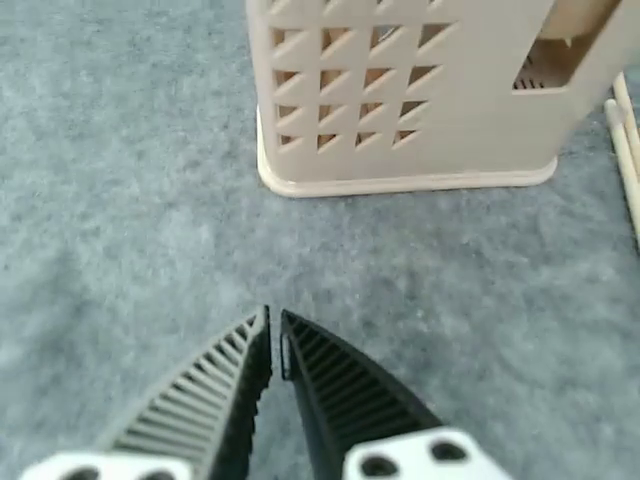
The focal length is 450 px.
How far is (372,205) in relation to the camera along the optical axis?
20.6 cm

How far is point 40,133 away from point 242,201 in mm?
110

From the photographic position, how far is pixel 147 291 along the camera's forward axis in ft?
0.599

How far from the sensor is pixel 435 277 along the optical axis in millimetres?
188

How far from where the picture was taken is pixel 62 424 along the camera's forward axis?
0.158 m

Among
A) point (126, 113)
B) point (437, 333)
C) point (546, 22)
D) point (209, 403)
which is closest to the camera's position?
point (209, 403)

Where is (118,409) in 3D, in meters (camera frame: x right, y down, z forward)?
(-0.071, 0.060, 0.161)

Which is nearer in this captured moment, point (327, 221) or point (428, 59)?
point (428, 59)

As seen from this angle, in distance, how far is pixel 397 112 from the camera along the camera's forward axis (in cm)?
17.0

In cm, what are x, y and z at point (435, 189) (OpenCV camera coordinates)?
(5.4, -2.4, 20.9)

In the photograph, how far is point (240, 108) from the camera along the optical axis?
0.233 metres

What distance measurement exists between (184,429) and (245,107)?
0.184 metres

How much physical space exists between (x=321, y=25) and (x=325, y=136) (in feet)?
0.167

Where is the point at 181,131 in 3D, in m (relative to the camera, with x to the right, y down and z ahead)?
(-0.068, -0.055, 0.225)

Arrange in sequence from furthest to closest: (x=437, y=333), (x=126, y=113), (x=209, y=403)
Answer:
(x=126, y=113), (x=437, y=333), (x=209, y=403)

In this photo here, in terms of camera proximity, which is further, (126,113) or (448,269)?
(126,113)

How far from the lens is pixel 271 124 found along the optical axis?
0.572 feet

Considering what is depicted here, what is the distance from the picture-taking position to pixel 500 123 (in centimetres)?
18.0

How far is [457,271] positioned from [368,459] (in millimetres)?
129

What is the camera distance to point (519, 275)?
0.189 meters

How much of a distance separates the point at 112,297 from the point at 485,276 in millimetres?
152

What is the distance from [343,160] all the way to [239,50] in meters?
0.111
